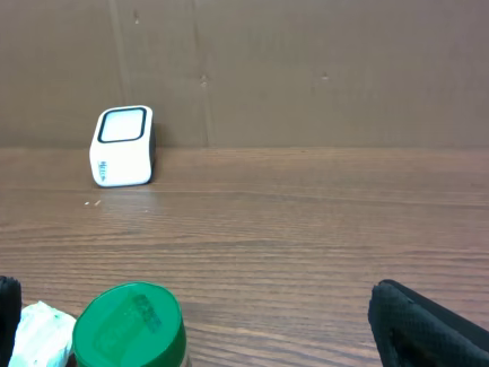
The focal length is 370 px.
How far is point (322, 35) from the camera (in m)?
0.532
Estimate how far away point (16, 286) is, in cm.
9.6
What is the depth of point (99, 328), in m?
0.217
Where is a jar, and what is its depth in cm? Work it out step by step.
Position in the image: (128, 334)
Edge pixels: (75, 324), (183, 324)
Span in the image = 183 − 75 = 108 px
True span ≈ 6.6 cm
Depth = focal length × true span / span in the image = 370 × 6.6 / 108 = 22.6 cm
